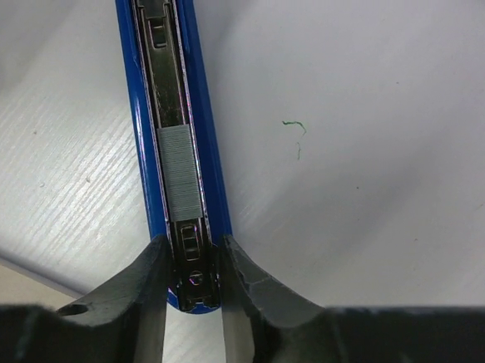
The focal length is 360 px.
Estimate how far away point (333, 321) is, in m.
0.035
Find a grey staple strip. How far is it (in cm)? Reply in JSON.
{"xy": [177, 159], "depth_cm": 13.8}
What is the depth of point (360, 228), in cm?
15.7
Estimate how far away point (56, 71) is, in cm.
16.6
